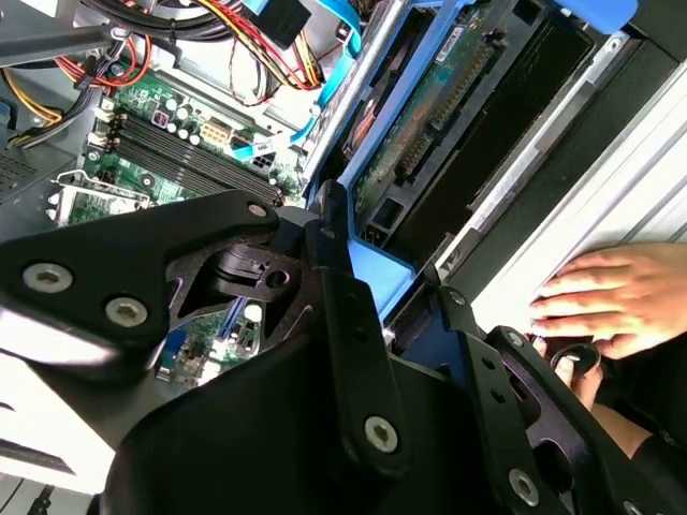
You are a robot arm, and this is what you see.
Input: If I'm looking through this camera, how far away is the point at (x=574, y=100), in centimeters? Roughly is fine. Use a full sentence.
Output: The point at (x=574, y=100) has a depth from the camera of 17 centimeters.
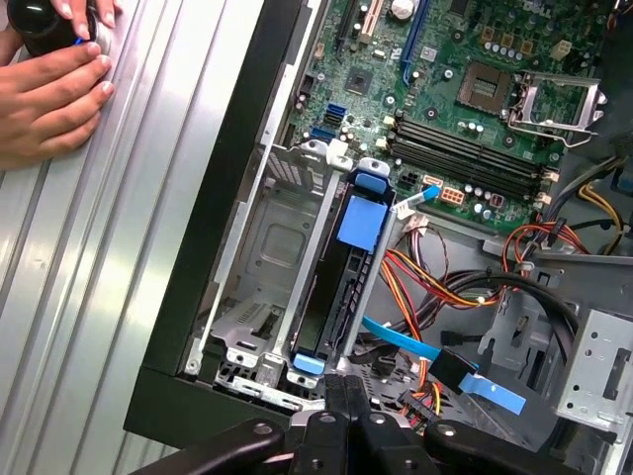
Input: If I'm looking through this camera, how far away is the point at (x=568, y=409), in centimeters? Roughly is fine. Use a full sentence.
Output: The point at (x=568, y=409) has a depth from the camera of 21 centimeters.
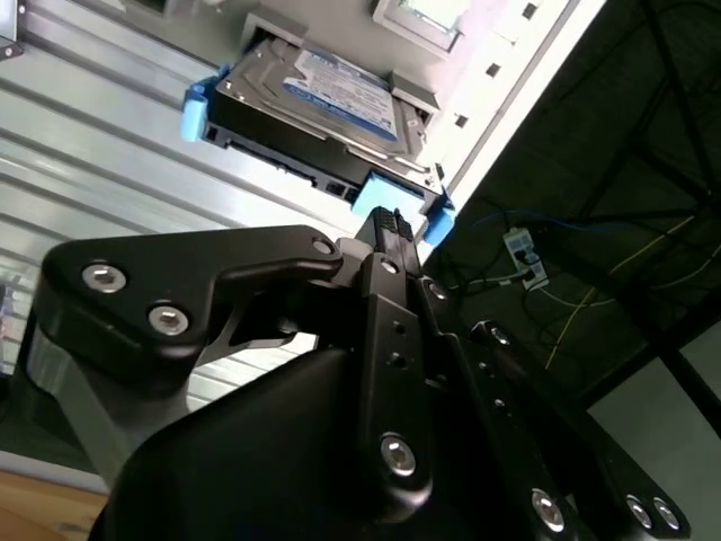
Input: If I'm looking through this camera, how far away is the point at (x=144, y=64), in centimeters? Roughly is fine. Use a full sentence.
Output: The point at (x=144, y=64) has a depth from the camera of 31 centimeters.
